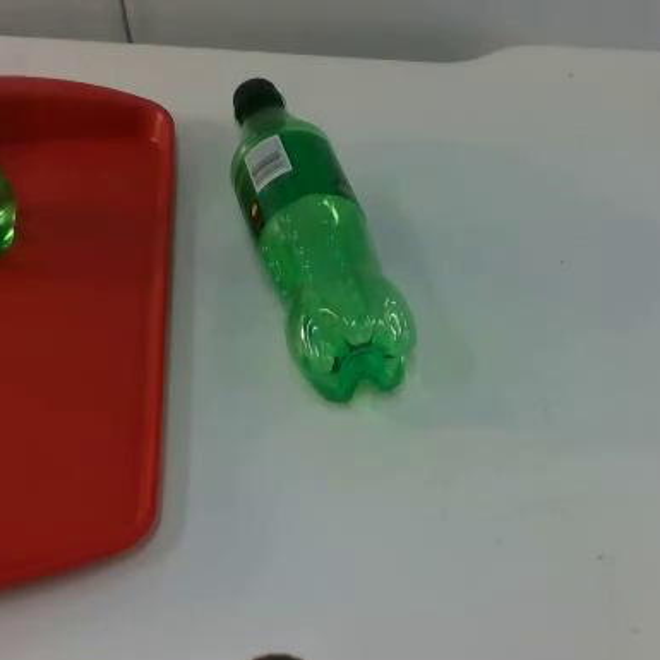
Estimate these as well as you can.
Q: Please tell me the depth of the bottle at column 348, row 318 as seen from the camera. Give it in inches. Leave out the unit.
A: 19.2
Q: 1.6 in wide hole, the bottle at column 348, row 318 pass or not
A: No
